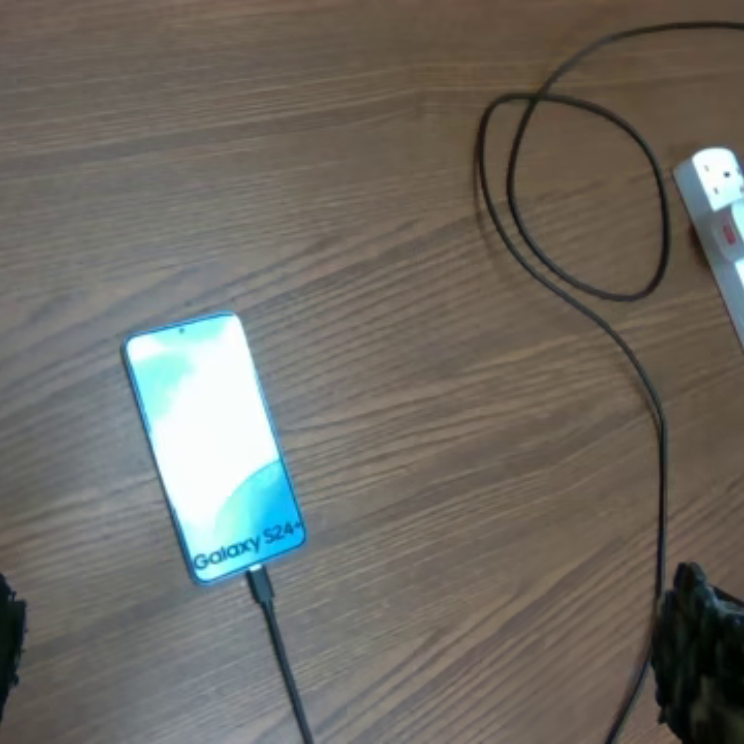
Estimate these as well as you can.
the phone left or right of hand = left
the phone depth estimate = 41.9cm
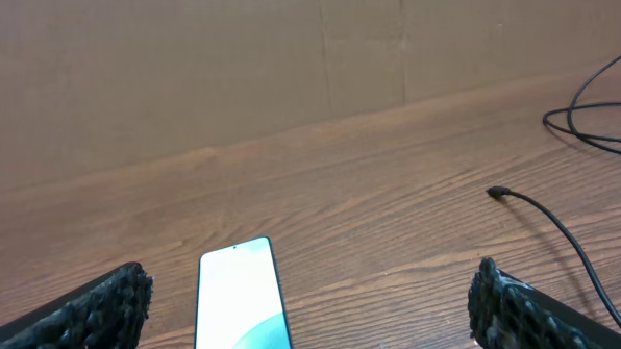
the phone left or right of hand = left
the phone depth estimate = 28.1cm
